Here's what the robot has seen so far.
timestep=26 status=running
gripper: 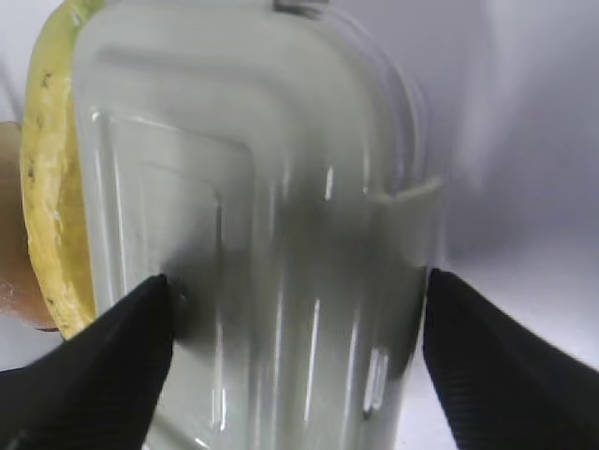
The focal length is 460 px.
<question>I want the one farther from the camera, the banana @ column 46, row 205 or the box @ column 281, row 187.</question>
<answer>The banana</answer>
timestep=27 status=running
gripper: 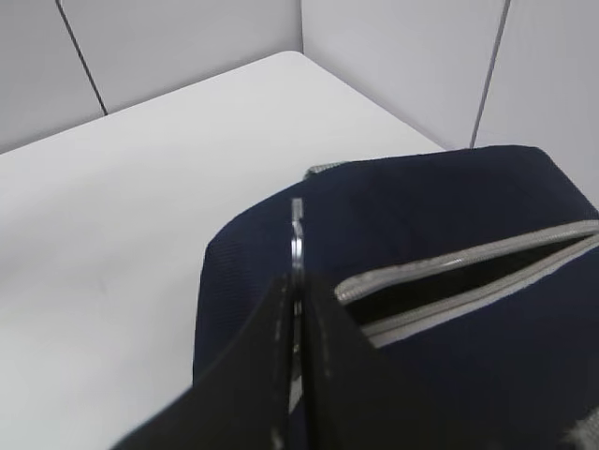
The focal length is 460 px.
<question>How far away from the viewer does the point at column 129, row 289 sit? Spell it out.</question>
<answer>Four hundred eighty-seven millimetres</answer>
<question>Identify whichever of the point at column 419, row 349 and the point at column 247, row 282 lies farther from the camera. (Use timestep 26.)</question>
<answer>The point at column 419, row 349</answer>
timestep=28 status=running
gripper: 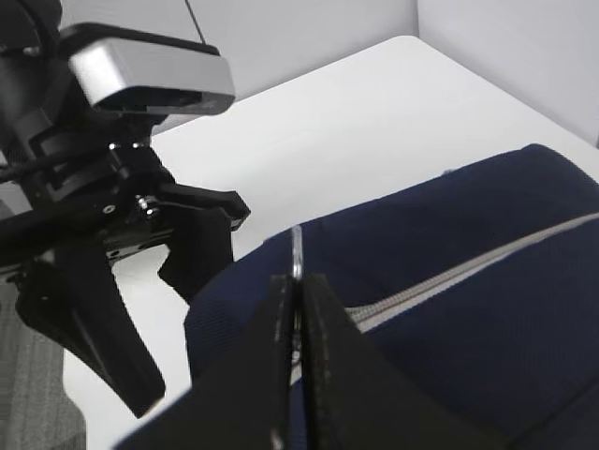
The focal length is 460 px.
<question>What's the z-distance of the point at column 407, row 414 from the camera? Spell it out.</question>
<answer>Sixty-two millimetres</answer>
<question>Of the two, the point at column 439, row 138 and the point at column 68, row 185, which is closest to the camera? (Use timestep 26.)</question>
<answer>The point at column 439, row 138</answer>
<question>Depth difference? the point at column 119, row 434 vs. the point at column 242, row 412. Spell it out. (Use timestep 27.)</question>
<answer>Three hundred fifteen millimetres</answer>
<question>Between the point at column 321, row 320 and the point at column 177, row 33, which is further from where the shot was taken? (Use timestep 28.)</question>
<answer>The point at column 177, row 33</answer>
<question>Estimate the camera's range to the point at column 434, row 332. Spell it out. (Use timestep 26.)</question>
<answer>One hundred twelve millimetres</answer>
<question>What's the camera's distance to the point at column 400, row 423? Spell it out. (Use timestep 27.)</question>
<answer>Sixty millimetres</answer>
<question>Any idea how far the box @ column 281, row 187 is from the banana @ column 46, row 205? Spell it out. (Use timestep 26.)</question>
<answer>One hundred sixty-seven millimetres</answer>
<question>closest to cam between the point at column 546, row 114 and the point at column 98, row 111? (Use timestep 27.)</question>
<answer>The point at column 546, row 114</answer>
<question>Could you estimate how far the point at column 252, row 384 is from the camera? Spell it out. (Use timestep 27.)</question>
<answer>Seventy-one millimetres</answer>
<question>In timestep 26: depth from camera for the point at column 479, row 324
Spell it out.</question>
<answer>Ninety-one millimetres</answer>
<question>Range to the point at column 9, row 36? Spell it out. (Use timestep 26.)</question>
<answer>Two hundred sixty-six millimetres</answer>
